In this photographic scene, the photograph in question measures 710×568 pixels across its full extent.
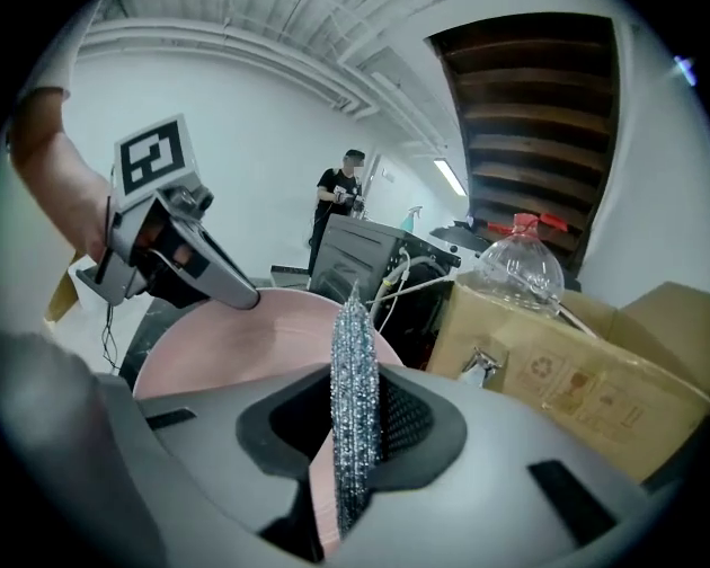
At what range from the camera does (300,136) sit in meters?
1.535

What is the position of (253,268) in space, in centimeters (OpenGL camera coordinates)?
(-125.7, 18.5, -192.4)

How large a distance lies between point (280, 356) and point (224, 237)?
6.717ft

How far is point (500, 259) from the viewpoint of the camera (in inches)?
13.40

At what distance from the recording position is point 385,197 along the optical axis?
250.1 cm

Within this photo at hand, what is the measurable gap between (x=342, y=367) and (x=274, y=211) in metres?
2.130

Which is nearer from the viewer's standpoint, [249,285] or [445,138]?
[249,285]

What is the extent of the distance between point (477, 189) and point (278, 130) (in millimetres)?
2264

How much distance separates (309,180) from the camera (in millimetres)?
1839

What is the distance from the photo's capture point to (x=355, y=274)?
2.303 feet

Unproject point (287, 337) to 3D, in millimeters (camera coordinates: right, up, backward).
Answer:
(-79, -63, -190)

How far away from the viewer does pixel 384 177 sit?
232.9cm

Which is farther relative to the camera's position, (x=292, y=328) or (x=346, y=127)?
(x=346, y=127)

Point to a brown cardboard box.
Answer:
(561,358)

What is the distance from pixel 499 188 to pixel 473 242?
1.007 m

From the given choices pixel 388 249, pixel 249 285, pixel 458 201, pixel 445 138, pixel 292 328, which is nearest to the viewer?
pixel 249 285

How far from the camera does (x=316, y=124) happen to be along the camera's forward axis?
1.541m

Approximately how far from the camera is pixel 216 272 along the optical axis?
0.395 ft
